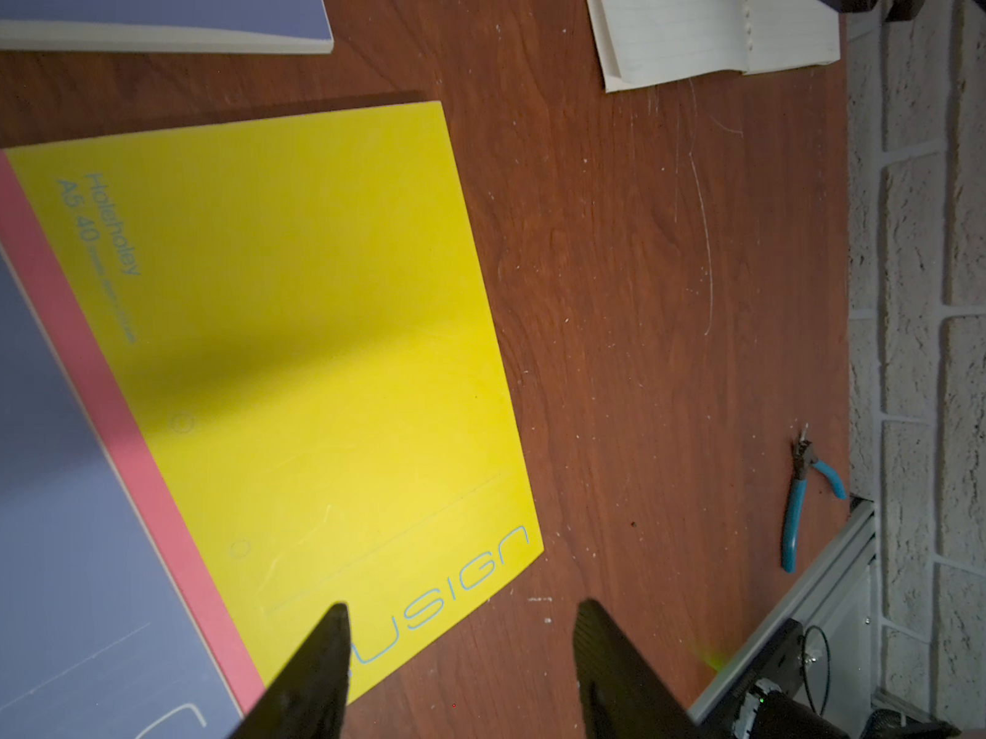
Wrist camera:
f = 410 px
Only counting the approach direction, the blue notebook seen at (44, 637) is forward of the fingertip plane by 17 mm.
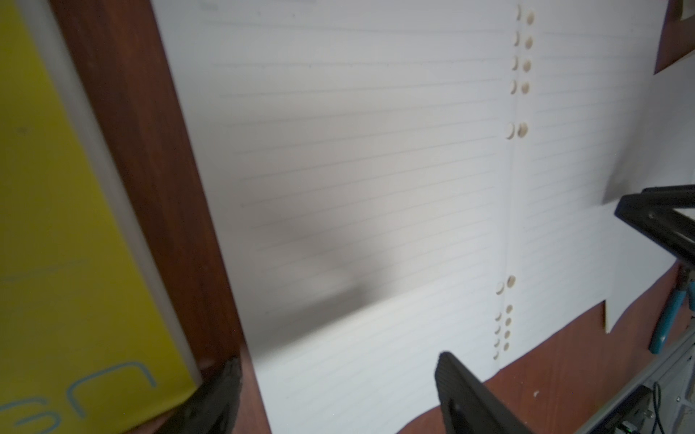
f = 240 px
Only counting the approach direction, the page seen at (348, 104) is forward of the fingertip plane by 38 mm.
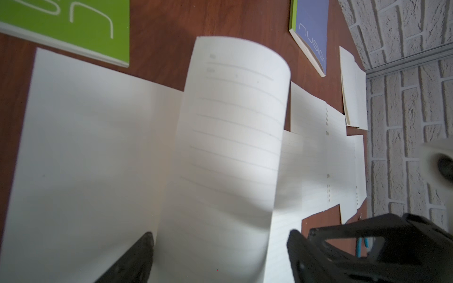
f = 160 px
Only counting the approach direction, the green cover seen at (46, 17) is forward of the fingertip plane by 39 mm.
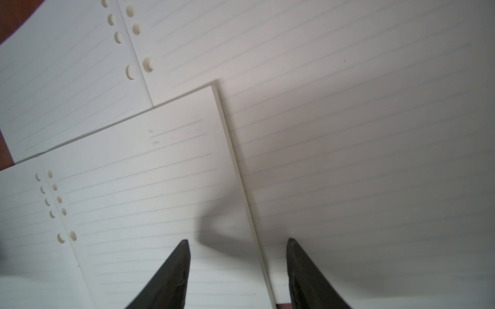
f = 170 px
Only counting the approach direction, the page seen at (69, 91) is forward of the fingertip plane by 56 mm.
